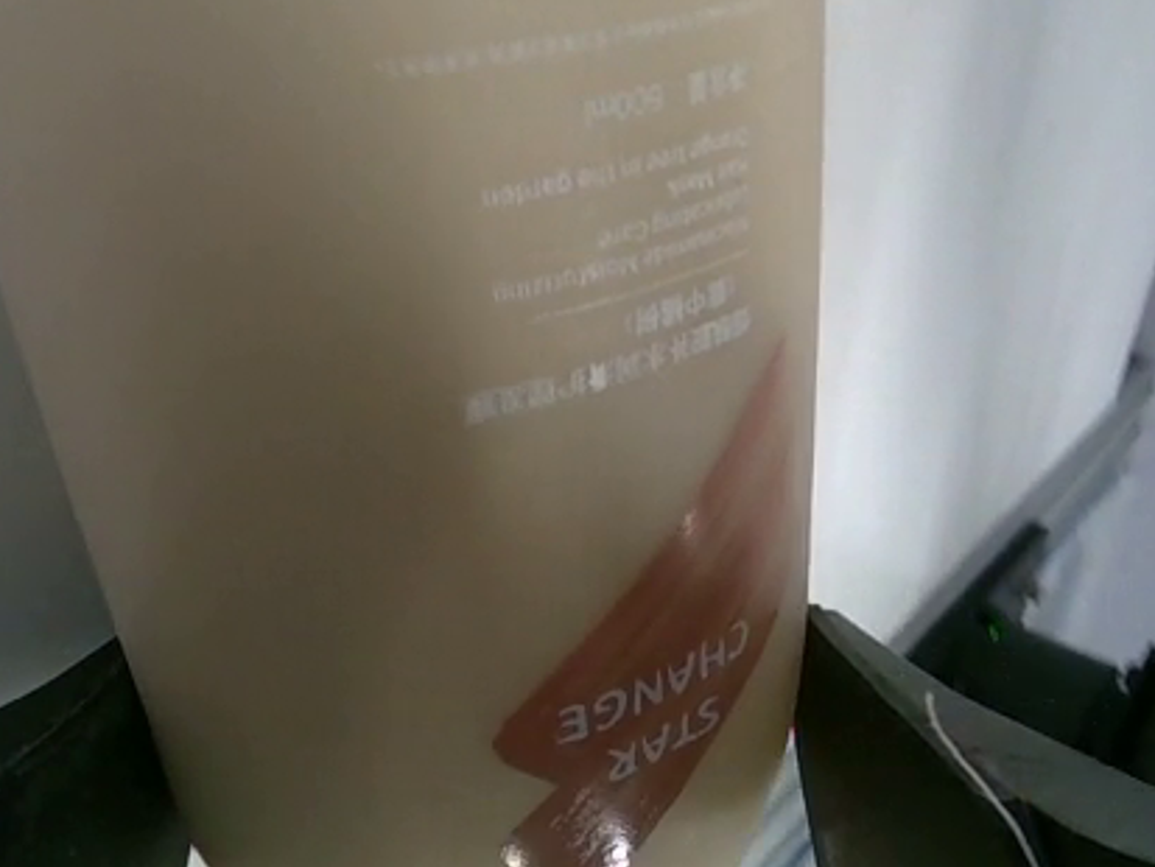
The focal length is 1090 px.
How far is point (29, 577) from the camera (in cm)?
12.7
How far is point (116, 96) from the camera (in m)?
0.076
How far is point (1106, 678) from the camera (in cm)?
44.4
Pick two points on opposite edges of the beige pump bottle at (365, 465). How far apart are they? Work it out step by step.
Physical size ≈ 7.4 cm
Edges: (62, 465), (809, 465)
Size in the image = 809 − 62 = 747 px
